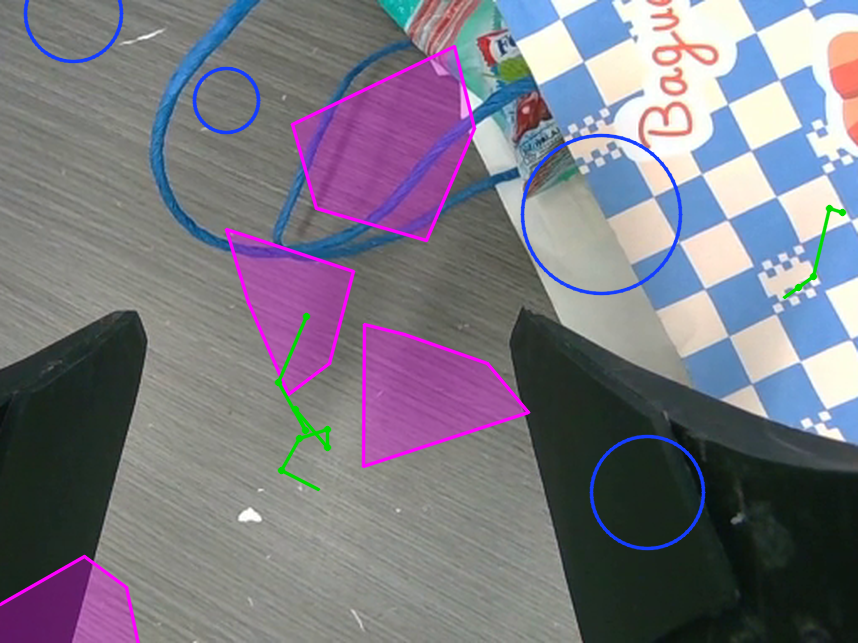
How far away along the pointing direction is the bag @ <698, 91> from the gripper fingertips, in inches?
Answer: 1.7 in
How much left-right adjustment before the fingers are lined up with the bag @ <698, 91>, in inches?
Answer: right: 3.4 in
